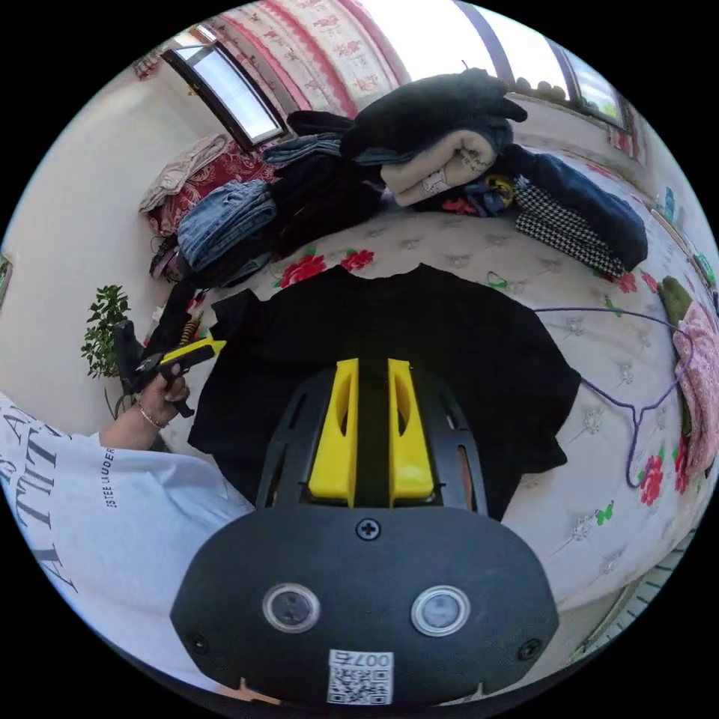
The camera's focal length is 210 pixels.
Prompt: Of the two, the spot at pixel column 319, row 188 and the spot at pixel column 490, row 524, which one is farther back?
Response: spot at pixel column 319, row 188

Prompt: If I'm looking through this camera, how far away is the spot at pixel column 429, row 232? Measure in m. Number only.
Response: 0.426

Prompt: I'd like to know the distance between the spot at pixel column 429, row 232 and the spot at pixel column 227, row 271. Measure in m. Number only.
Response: 0.636

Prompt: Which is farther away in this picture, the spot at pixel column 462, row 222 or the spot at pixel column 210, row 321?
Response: spot at pixel column 210, row 321

